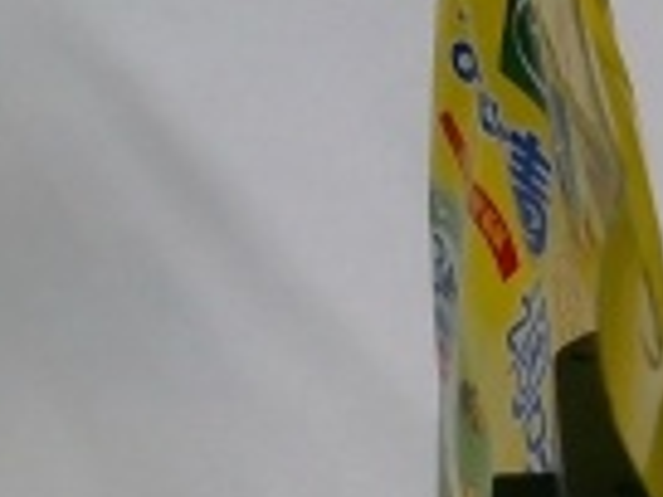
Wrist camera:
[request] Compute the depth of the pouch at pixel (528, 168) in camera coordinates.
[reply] 4.4 in
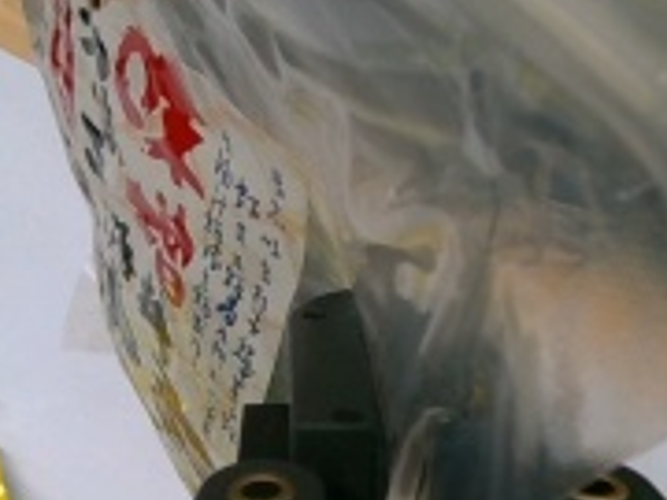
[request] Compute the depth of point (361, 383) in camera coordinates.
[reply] 3.2 in
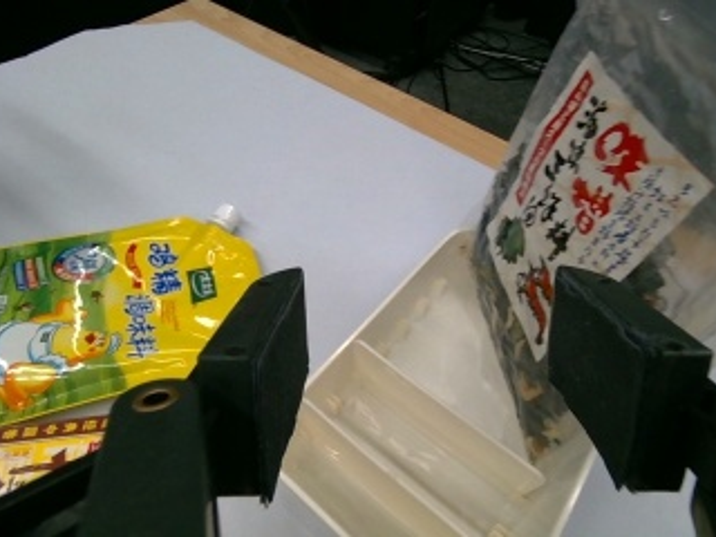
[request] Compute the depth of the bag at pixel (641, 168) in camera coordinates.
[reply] 7.5 in
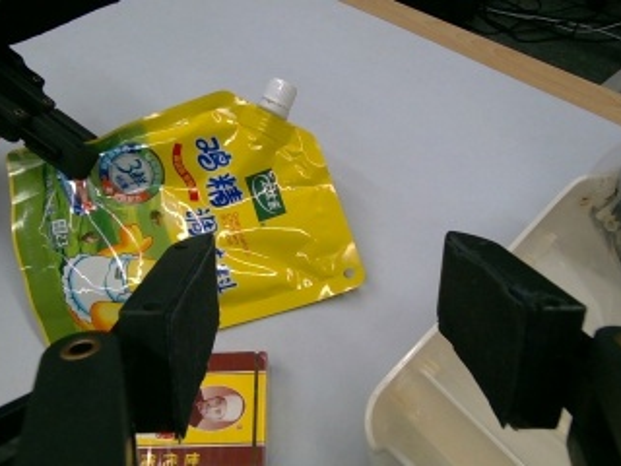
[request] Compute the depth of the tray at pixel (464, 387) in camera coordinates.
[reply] 9.3 in
